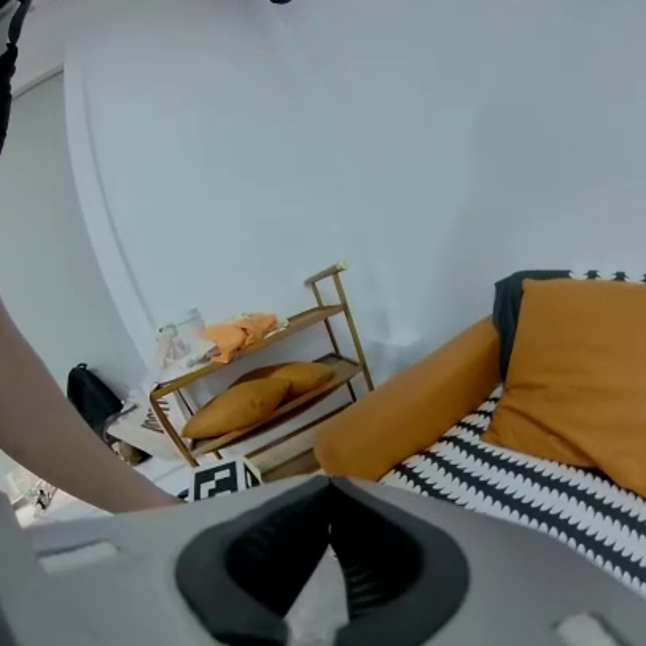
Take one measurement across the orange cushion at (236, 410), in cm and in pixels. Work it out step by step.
True span ≈ 12.4 cm
Edges: (226, 390), (245, 427)
Span in pixels = √((245 − 226)² + (427 − 390)²) = 42 px
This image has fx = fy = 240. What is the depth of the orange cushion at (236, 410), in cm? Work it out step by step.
Distance = focal length × true span / span in pixels = 240 × 12.4 / 42 = 70.9 cm
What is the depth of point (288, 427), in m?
1.138
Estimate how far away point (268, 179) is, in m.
0.873
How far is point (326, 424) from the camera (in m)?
0.457
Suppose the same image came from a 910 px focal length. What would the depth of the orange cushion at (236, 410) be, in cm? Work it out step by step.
Distance = focal length × true span / span in pixels = 910 × 12.4 / 42 = 268.7 cm
